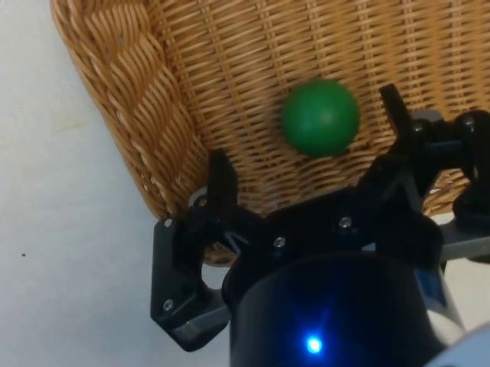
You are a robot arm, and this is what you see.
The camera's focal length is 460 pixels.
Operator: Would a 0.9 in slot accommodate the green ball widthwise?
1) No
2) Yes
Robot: 1
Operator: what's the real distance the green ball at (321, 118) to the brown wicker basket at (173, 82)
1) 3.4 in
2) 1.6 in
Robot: 1
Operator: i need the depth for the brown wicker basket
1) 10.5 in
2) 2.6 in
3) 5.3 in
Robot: 1
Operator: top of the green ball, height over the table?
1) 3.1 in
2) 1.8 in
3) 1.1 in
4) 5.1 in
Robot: 2
